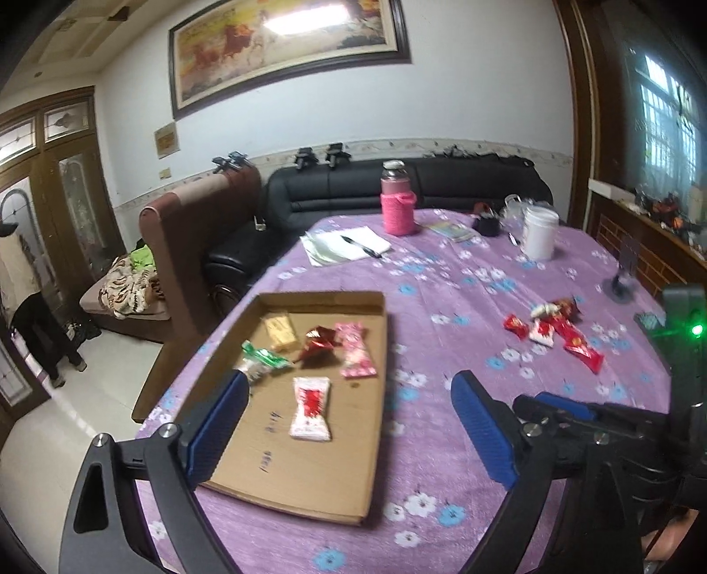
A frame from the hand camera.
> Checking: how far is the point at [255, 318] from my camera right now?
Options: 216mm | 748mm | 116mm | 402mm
402mm
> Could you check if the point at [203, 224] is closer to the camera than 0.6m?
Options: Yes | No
No
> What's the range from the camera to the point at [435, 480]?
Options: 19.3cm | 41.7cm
19.3cm
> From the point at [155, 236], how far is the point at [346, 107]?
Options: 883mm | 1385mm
1385mm
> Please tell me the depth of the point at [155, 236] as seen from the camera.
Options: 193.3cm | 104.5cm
104.5cm
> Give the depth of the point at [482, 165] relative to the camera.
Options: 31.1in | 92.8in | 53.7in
53.7in
